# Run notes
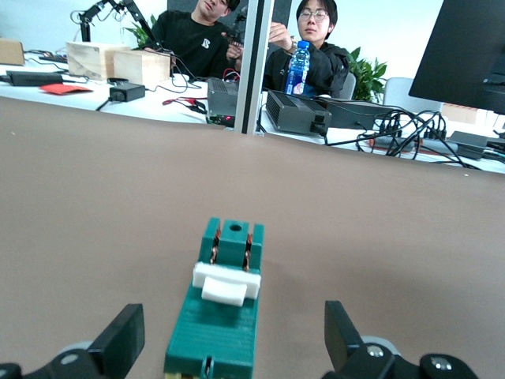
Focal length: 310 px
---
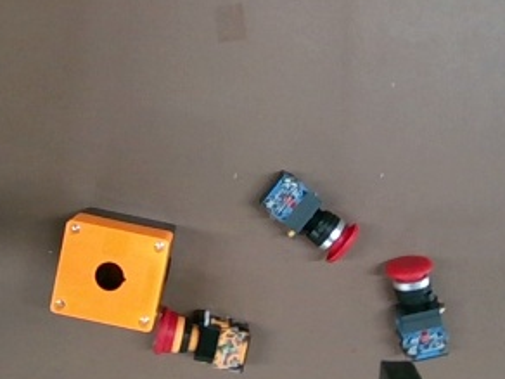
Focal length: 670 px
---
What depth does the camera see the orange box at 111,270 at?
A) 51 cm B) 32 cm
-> A
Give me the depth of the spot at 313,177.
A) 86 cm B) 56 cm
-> B
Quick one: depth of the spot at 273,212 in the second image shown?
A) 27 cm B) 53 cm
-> B
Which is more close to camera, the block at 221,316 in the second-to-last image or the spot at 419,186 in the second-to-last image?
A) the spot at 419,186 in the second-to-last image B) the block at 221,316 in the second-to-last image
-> B
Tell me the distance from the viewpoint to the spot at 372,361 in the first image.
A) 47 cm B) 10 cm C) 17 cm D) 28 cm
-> B
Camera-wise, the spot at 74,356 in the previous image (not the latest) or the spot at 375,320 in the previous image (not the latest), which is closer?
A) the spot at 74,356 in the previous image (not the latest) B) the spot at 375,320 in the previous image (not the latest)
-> A
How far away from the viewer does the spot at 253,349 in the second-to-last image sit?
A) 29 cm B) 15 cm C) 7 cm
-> B
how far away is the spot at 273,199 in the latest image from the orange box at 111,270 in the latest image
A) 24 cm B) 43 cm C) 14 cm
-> C
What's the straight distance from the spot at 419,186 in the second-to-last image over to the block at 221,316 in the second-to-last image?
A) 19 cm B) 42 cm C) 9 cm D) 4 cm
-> B
